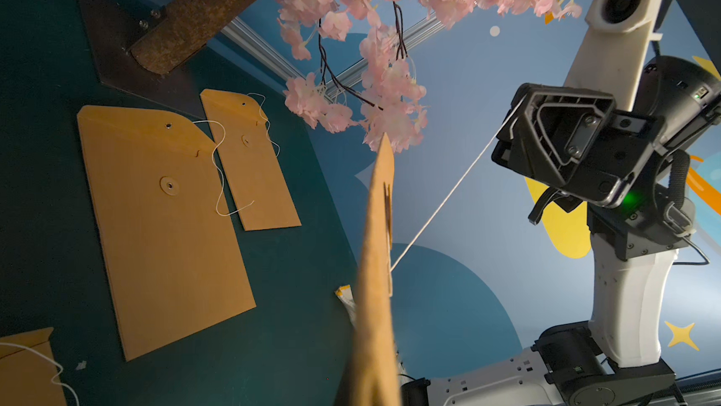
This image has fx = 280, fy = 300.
**Question:** How wide is the large envelope at 169,244 from the gripper's point of view, in centimetres? Answer in JSON.
**Answer:** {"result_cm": 13.2}

**Question:** How much length does the large envelope at 169,244 have, in centimetres? Answer in JSON.
**Answer:** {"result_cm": 24.1}

